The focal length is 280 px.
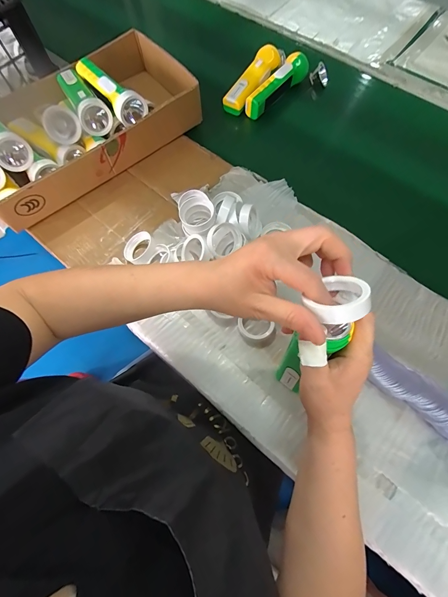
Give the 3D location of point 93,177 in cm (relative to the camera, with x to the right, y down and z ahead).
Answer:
(-22.8, -21.2, 49.7)

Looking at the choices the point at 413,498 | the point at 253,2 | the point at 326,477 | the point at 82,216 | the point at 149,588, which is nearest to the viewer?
the point at 149,588

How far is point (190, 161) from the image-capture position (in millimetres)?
541

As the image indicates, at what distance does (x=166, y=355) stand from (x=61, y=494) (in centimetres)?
24.5

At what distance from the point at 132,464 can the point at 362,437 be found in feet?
0.977

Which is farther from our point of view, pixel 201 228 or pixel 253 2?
pixel 253 2

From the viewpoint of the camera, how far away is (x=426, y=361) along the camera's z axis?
39.5 centimetres

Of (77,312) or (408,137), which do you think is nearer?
(77,312)

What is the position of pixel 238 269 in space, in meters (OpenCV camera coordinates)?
(0.012, -0.024, 0.239)

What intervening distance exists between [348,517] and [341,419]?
0.293ft

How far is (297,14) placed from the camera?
70.8 cm

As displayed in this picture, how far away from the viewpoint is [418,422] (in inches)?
14.62

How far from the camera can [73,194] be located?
1.630ft

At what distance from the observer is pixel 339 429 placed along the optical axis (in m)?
0.274

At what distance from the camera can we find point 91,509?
17.6cm

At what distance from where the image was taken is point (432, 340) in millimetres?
405

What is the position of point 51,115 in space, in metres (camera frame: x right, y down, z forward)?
(-0.280, -0.297, 0.461)

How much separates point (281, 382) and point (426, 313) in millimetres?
243

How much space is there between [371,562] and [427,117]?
1092 millimetres

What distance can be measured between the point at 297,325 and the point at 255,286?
0.047 meters

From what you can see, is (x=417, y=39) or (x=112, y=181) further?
(x=417, y=39)

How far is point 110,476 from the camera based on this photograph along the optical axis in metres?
0.193

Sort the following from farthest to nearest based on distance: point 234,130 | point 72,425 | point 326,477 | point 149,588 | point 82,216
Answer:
point 234,130 → point 82,216 → point 326,477 → point 72,425 → point 149,588
